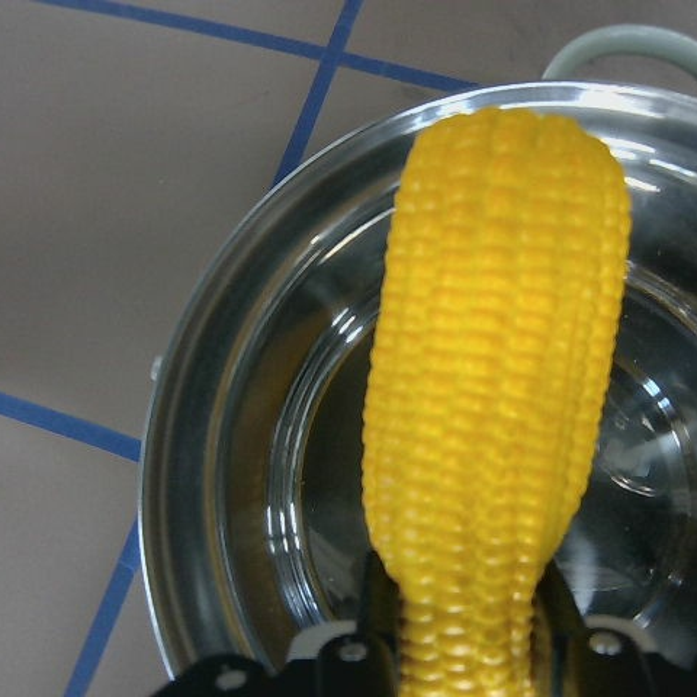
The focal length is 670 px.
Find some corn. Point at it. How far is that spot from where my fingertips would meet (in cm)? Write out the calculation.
Where the fingertips would meet: at (456, 592), depth ≈ 16.0 cm
Corn: at (506, 262), depth ≈ 12.9 cm
Forward = object depth - fingertip depth = 12.9 - 16.0 = -3.1 cm
Right of the fingertips ≈ 0.7 cm
Down from the fingertips ≈ -7.5 cm
Straight-line distance = √(forward² + right² + down²) = √((-3.1)² + 0.7² + (-7.5)²) = 8.1 cm
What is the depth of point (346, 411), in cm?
27.0
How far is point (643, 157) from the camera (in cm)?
22.4
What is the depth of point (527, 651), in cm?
13.7
